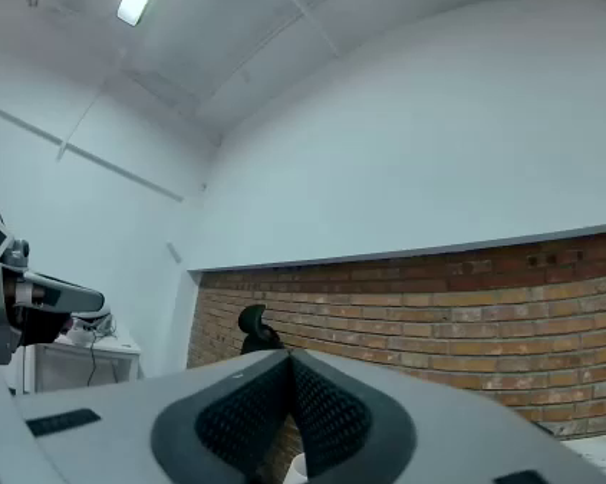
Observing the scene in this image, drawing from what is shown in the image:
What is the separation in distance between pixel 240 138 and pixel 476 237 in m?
2.236

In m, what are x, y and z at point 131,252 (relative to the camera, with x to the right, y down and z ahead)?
(-1.518, 0.087, 1.625)

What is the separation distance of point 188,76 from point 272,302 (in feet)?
7.730

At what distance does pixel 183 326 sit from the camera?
1814 millimetres

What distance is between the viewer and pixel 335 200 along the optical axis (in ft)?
3.483

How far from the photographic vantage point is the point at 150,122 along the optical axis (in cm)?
185.6

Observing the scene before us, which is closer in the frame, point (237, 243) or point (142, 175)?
point (237, 243)

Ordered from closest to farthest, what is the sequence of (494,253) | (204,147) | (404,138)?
(494,253), (404,138), (204,147)

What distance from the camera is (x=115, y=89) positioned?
1.551 metres

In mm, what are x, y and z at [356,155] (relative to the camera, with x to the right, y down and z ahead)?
(277, -440, 1064)

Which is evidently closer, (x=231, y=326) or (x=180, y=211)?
(x=231, y=326)

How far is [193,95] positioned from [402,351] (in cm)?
288.4

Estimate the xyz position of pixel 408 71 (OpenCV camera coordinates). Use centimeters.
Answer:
(61.9, -98.7, 101.6)

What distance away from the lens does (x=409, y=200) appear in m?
0.820

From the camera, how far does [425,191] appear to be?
78.7 centimetres

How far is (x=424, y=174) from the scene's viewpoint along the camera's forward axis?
80.9cm

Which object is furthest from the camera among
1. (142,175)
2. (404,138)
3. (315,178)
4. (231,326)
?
(142,175)

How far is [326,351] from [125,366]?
5.122 feet

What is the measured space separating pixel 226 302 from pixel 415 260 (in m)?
1.368

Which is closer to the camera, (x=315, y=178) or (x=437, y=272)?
(x=437, y=272)

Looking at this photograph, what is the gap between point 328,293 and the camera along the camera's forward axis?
3.570ft

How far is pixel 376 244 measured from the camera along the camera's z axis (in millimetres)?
852

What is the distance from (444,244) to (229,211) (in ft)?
5.026
